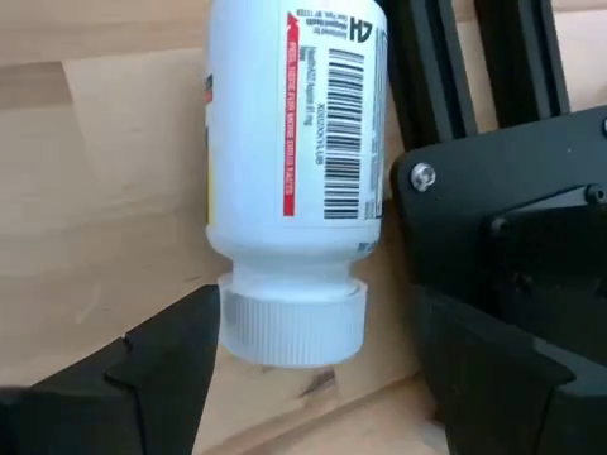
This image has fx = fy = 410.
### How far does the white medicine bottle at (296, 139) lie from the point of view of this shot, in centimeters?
9.9 cm

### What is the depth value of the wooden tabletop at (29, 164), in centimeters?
11.6 cm

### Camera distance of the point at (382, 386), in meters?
0.164 m

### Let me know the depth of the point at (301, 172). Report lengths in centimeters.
10.0 cm

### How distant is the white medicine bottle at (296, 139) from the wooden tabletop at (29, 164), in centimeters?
8.1 cm

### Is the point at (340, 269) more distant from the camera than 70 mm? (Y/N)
Y

